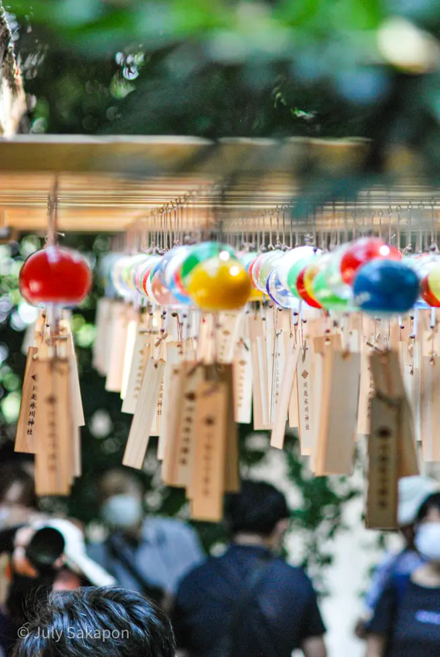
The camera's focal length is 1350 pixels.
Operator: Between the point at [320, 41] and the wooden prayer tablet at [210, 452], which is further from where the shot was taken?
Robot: Farther: the wooden prayer tablet at [210, 452]
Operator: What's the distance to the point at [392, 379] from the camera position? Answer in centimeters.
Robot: Close to 155.0 centimeters.
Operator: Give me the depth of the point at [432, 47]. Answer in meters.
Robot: 1.120 meters.
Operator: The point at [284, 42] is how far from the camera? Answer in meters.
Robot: 1.131 meters.
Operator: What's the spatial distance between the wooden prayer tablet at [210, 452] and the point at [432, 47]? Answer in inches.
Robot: About 23.1 inches.
